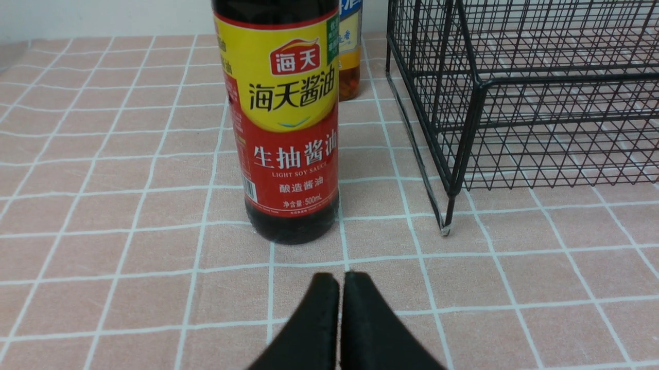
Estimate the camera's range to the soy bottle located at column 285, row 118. 230 mm
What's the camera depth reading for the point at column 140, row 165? 374 mm
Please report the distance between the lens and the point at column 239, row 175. 365 mm
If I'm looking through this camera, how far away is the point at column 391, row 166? 373 mm
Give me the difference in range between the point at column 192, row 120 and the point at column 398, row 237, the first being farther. 107 mm
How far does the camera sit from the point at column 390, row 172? 367 mm
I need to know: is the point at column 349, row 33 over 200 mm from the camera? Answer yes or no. yes
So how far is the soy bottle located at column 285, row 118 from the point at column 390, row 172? 155 mm
